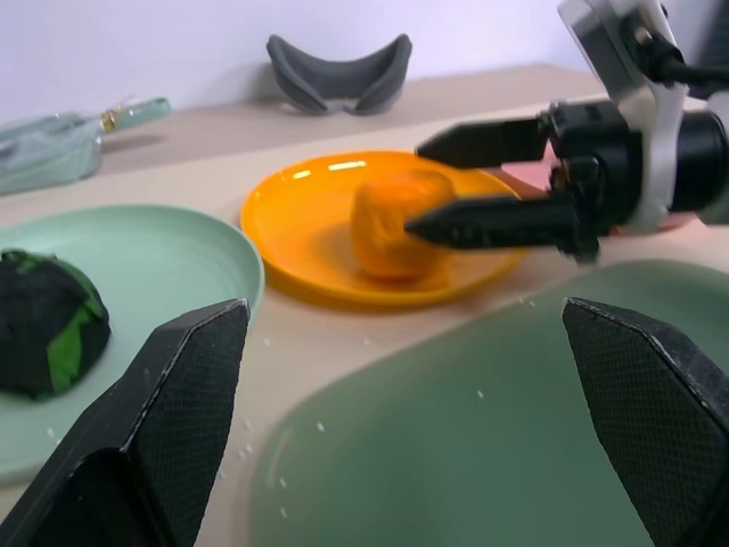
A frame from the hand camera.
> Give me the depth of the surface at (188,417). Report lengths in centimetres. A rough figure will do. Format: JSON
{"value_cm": 7}
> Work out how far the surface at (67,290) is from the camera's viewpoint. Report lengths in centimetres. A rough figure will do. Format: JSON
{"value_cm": 19}
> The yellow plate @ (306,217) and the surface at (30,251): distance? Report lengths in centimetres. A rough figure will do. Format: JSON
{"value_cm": 18}
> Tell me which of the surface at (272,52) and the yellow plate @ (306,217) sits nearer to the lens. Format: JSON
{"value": "yellow plate @ (306,217)"}
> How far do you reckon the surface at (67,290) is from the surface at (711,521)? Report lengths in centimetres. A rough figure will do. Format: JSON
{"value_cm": 22}
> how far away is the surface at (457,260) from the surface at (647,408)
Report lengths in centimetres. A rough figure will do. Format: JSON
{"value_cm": 21}
